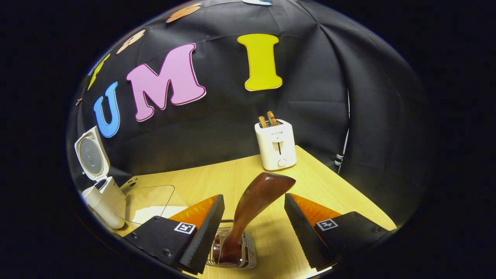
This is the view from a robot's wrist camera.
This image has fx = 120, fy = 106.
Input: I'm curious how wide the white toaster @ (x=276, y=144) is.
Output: 11.8 centimeters
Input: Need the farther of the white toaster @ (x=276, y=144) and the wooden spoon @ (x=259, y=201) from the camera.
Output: the white toaster
